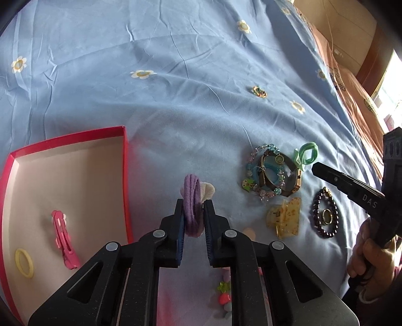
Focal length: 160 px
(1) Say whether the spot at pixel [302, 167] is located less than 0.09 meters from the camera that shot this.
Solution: No
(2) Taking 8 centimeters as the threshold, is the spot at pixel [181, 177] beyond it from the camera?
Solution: Yes
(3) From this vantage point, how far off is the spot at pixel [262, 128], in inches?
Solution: 7.8 inches
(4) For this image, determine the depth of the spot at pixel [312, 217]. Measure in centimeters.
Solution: 14.6 centimeters
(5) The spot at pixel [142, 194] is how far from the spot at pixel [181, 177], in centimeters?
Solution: 4.2 centimeters
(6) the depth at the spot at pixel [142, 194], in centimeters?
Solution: 14.3 centimeters
